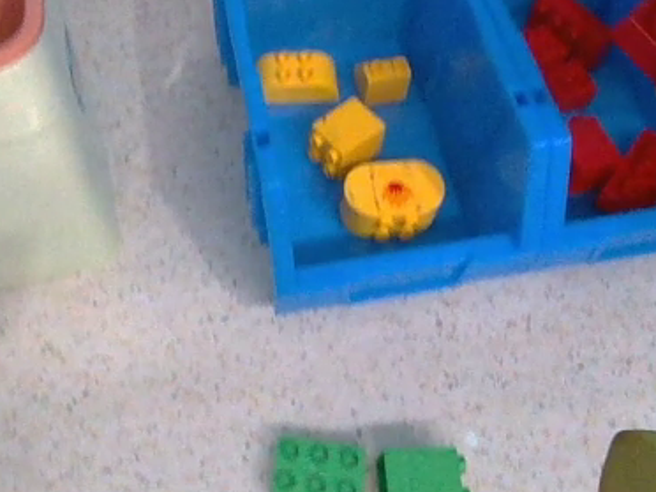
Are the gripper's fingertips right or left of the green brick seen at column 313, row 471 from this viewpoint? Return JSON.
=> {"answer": "left"}
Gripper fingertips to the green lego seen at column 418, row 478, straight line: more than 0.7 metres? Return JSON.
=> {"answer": false}
